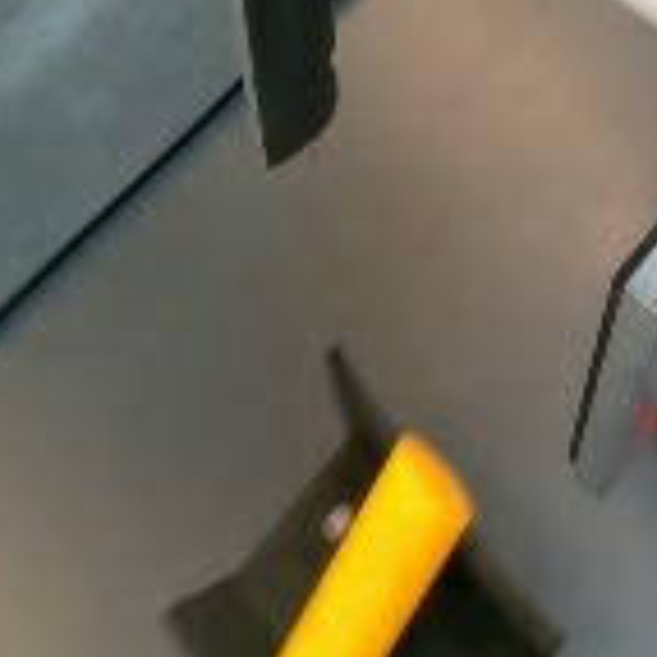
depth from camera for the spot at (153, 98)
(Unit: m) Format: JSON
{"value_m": 0.409}

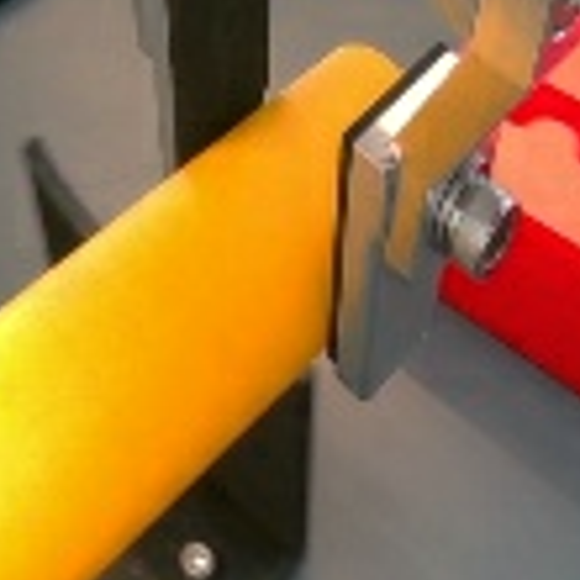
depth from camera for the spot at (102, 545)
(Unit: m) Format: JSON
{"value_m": 0.124}

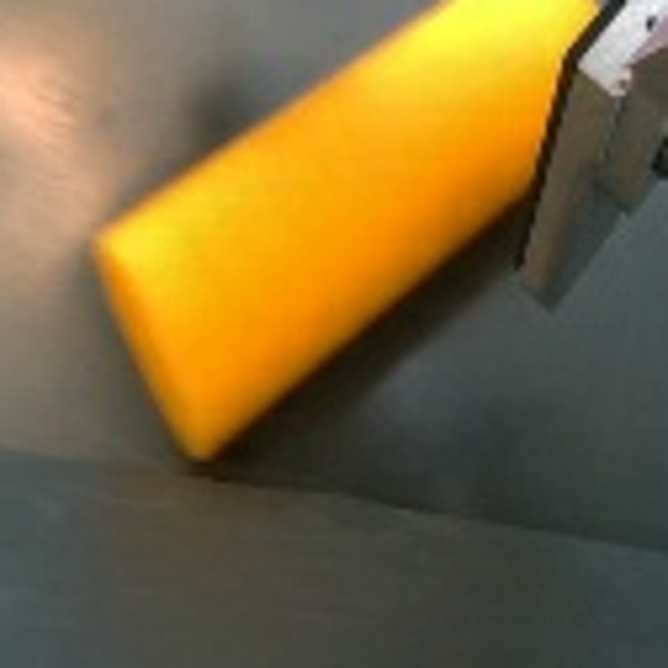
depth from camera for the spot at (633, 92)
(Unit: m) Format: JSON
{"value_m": 0.106}

